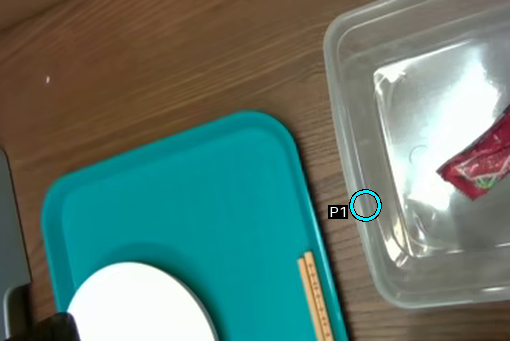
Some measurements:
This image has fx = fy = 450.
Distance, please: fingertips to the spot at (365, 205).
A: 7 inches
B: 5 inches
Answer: A
